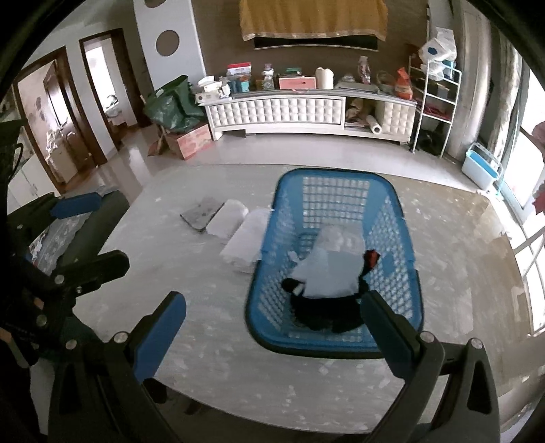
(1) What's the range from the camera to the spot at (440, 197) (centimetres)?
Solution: Maybe 42.6 centimetres.
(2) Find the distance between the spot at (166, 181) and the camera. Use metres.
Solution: It's about 0.594 metres away.
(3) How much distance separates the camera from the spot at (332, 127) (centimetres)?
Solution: Looks like 142.1 centimetres.
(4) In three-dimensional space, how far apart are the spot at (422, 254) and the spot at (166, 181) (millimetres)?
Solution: Just about 720 millimetres.
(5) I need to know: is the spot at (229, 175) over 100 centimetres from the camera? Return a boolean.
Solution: False
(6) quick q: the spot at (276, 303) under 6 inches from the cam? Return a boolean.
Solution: False
